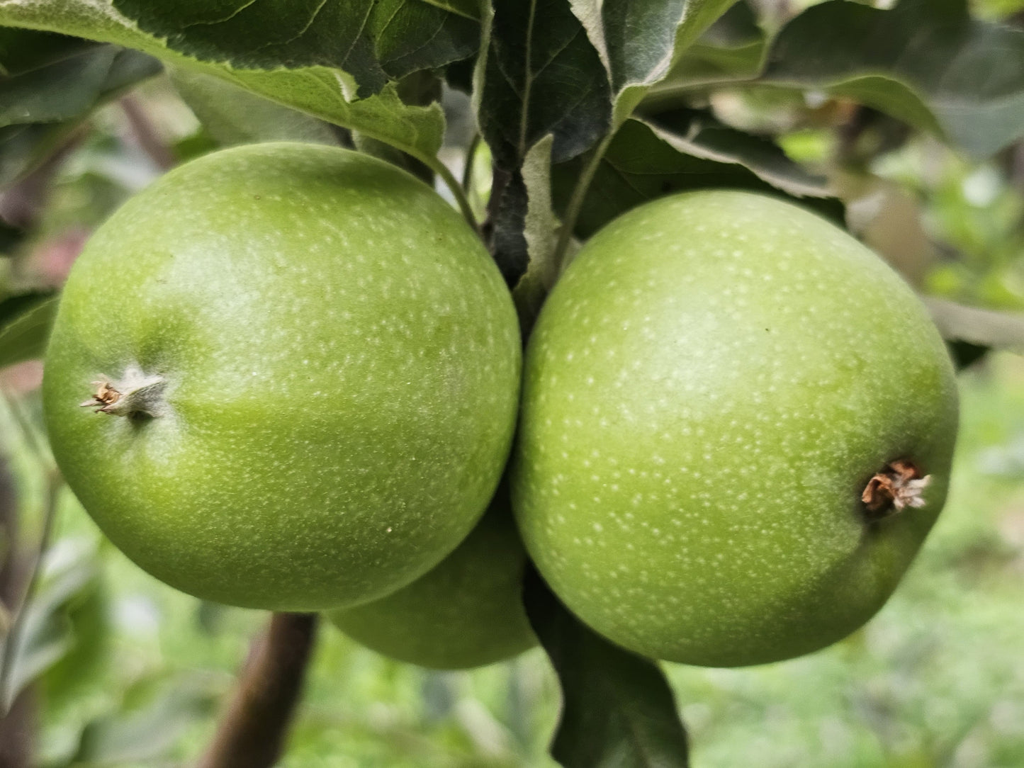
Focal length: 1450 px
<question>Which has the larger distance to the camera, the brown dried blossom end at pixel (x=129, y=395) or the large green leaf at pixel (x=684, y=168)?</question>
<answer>The large green leaf.</answer>
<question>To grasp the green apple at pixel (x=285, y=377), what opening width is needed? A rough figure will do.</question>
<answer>7 centimeters.</answer>
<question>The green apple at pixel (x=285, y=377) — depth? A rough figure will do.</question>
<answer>20 centimeters.</answer>
